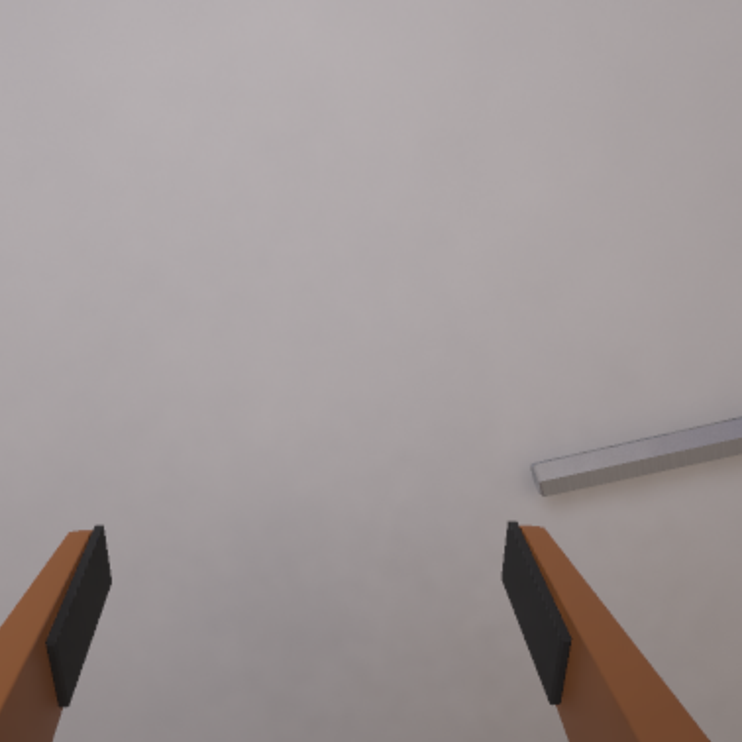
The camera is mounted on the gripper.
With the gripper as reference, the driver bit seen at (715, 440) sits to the right.
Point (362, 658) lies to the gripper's right.
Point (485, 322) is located 8.3 centimeters from the end effector's fingertips.
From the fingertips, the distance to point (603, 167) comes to 10.0 centimeters.
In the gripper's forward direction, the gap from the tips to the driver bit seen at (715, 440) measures 6.5 centimeters.
